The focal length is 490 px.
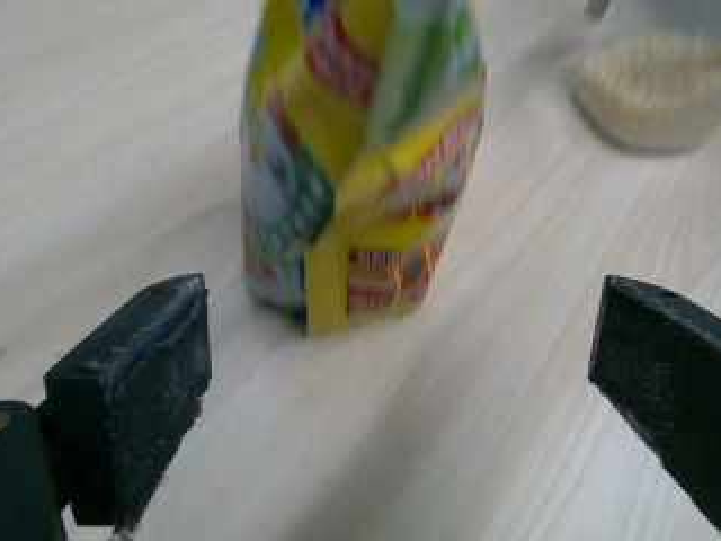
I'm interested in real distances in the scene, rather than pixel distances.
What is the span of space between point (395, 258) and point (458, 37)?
0.071m

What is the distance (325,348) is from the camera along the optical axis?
0.183 m

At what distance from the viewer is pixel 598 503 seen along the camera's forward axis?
0.160m

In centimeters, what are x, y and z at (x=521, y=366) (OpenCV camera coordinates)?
(6.1, 3.6, 18.6)

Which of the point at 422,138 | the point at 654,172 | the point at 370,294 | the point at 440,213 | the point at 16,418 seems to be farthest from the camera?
the point at 654,172

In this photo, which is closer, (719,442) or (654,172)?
(719,442)

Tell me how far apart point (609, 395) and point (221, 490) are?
0.383ft

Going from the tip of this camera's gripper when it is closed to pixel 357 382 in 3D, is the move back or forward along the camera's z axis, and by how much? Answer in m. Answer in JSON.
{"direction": "forward", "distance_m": 0.064}

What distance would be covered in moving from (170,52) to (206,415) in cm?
22.3

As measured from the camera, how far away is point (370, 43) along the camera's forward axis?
3.85 inches

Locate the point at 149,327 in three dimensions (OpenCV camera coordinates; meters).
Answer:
(-0.032, 0.009, 0.073)

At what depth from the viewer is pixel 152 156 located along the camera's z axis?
0.766 feet

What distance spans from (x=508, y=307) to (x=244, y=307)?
0.106 metres

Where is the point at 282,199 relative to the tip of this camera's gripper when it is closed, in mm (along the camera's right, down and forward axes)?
(-30, -25, 16)

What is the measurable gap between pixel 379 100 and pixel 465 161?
38mm

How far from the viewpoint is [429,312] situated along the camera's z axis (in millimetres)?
197

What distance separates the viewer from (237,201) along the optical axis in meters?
0.222

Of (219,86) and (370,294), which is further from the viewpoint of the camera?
(219,86)

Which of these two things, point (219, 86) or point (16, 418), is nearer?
point (16, 418)

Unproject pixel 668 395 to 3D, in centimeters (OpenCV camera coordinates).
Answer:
(5.0, 2.0, 7.9)

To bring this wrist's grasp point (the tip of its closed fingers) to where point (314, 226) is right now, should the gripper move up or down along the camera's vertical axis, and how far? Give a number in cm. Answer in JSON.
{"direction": "up", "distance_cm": 1.8}

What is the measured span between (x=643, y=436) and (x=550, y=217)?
16.5 cm

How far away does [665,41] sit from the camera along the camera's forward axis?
0.230 metres

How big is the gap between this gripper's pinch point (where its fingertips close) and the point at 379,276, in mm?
50

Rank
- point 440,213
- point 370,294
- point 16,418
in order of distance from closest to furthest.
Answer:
point 16,418 < point 440,213 < point 370,294

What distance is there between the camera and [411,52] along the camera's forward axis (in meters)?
0.099

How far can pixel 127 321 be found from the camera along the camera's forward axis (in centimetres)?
7.5
